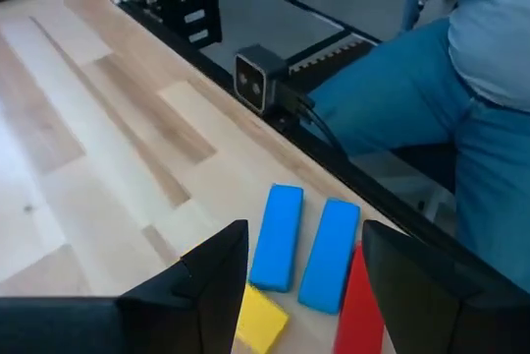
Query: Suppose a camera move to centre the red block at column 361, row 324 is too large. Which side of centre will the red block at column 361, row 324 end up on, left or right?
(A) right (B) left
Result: (B)
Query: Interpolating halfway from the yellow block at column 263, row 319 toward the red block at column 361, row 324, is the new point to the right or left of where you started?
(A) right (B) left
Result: (A)
